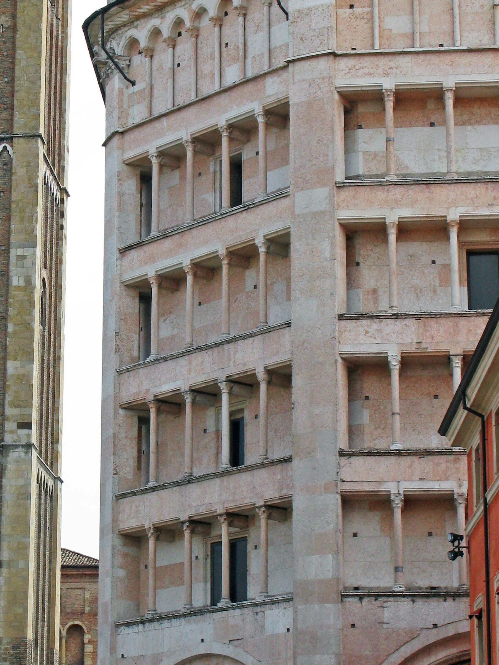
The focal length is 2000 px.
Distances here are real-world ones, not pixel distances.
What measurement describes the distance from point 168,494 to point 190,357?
9.69 feet

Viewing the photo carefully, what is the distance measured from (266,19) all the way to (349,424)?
9.02 metres

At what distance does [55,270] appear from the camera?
60798mm

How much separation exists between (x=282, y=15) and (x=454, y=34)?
3695 millimetres

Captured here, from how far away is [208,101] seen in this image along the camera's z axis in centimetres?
4344

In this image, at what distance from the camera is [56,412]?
59.7 meters

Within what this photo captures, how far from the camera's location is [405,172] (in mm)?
40770

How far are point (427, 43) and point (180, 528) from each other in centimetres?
1128

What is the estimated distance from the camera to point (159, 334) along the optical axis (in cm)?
4388

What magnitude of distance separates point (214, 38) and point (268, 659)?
13691 mm

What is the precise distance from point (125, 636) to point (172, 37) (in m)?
13.3

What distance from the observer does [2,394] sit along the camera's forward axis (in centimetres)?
5545

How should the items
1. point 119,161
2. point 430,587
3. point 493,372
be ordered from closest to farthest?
point 493,372 < point 430,587 < point 119,161

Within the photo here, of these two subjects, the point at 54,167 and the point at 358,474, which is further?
the point at 54,167

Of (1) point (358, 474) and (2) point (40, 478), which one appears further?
(2) point (40, 478)

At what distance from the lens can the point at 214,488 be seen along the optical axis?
41268 mm

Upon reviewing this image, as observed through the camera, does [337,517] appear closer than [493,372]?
No

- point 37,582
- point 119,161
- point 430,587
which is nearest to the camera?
point 430,587

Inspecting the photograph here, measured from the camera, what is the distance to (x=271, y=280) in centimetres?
4155

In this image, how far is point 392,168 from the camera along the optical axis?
4063 cm

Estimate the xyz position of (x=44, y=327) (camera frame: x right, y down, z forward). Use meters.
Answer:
(-6.00, -0.15, 58.33)

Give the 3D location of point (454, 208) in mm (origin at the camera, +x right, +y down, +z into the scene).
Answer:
(4088, -2468, 40089)

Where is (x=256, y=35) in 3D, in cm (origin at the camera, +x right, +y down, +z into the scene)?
(16, -636, 4275)
